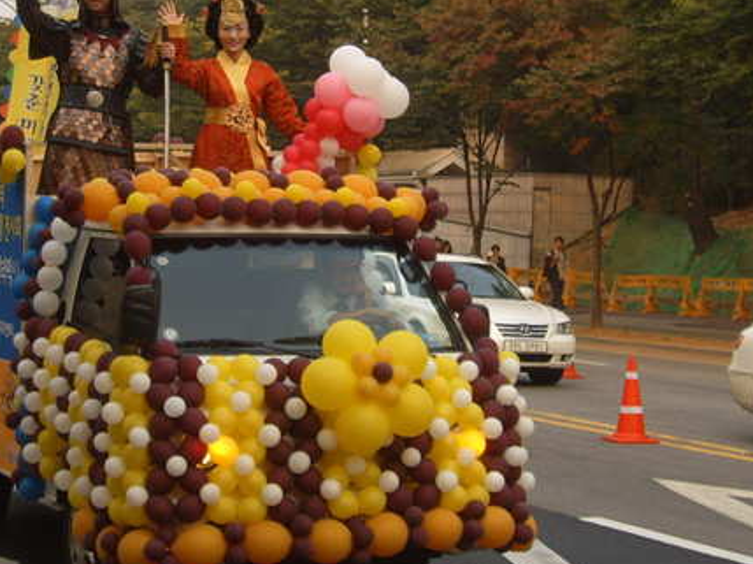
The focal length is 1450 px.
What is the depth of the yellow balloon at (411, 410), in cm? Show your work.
Edge pixels: (411, 383), (411, 438)
Physical span ≈ 22.7 cm
Span in the image = 438 - 383 = 55 px
Distance = focal length · physical span / span in the image = 1450 · 22.7 / 55 = 598.5 cm
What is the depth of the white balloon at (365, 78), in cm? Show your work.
Edge pixels: (374, 58), (355, 94)
Physical span ≈ 24.0 cm
Span in the image = √((374 - 355)² + (94 - 58)²) = 41 px
Distance = focal length · physical span / span in the image = 1450 · 24.0 / 41 = 848.8 cm
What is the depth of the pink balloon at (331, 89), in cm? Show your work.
Edge pixels: (313, 93), (352, 93)
Physical span ≈ 22.7 cm
Span in the image = 352 - 313 = 39 px
Distance = focal length · physical span / span in the image = 1450 · 22.7 / 39 = 844.0 cm
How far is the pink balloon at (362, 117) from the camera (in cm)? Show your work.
Edge pixels: (343, 106), (378, 125)
Physical span ≈ 23.2 cm
Span in the image = √((378 - 343)² + (125 - 106)²) = 40 px
Distance = focal length · physical span / span in the image = 1450 · 23.2 / 40 = 841.0 cm
